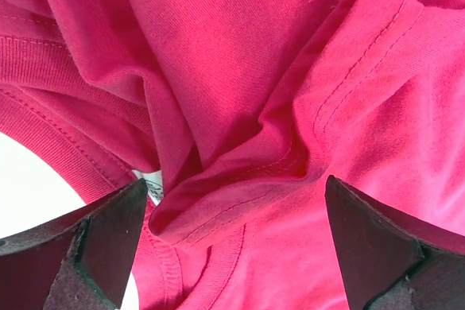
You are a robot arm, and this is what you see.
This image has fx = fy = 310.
TCP approach offset of the t-shirt at (250, 78) ... 0.6 inches
